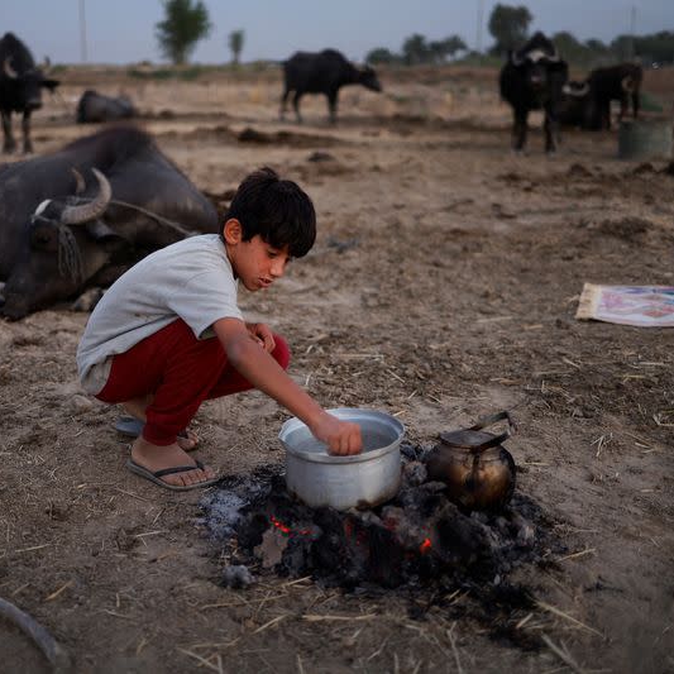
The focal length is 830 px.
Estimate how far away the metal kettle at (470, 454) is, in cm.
270.7
